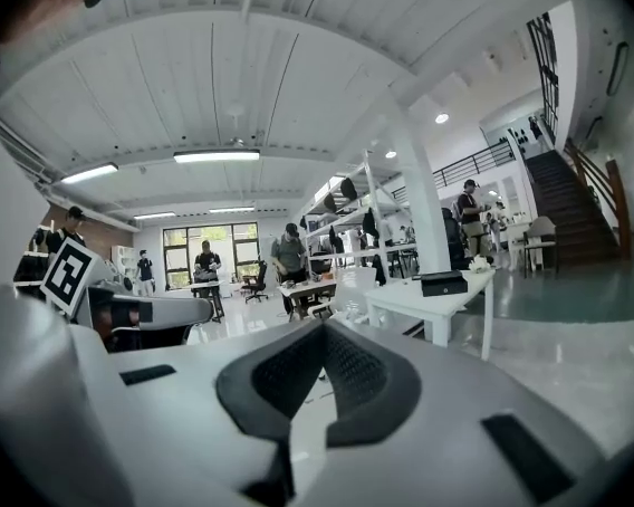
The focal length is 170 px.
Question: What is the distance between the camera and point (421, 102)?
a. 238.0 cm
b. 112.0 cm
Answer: a.

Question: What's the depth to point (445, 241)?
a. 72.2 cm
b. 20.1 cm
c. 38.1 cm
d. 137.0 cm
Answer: d.

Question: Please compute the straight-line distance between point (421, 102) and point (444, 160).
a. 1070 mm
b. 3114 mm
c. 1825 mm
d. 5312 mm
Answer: b.

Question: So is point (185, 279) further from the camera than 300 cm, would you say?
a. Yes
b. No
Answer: a.

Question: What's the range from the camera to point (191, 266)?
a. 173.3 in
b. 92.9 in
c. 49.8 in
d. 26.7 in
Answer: a.

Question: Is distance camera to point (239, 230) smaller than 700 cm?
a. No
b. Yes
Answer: b.

